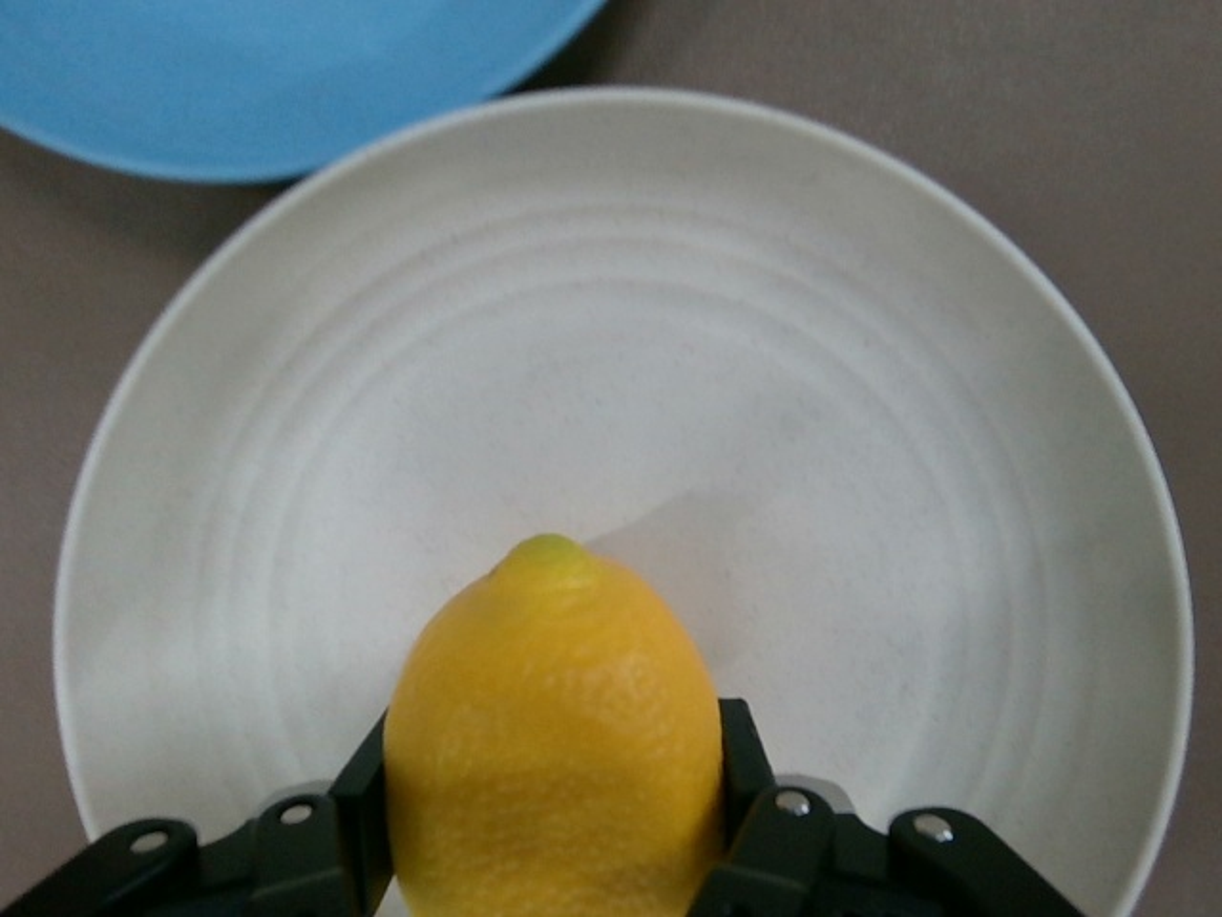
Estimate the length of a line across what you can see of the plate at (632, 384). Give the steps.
Physical size: about 21.3 cm
Edges: (95, 440), (1176, 527)
Apparent size = sqrt((1176 - 95)^2 + (527 - 440)^2) = 1084 px
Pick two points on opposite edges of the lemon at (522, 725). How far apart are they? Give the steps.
Physical size: about 5.8 cm
Edges: (384, 725), (720, 725)
Apparent size = 720 - 384 = 336 px
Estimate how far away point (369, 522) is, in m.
0.172
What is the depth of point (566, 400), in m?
0.168
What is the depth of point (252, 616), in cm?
17.0
